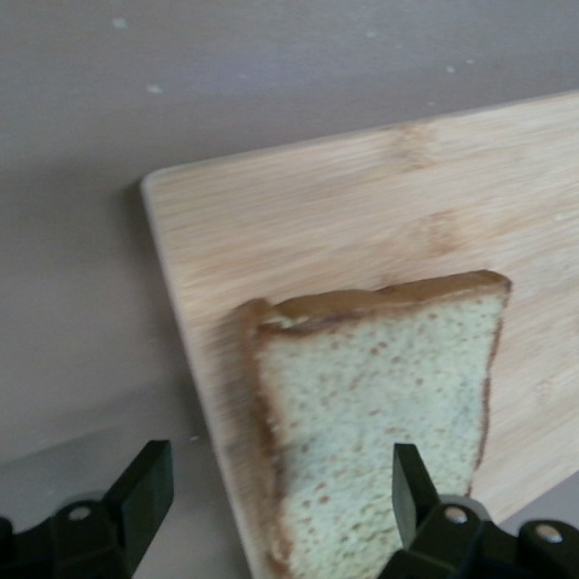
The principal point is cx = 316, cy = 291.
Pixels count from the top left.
What translation, in inches, carries the fingertip point onto the bread? Express it along the camera axes: x right, y down, z forward.
(1.0, -1.2, 0.4)
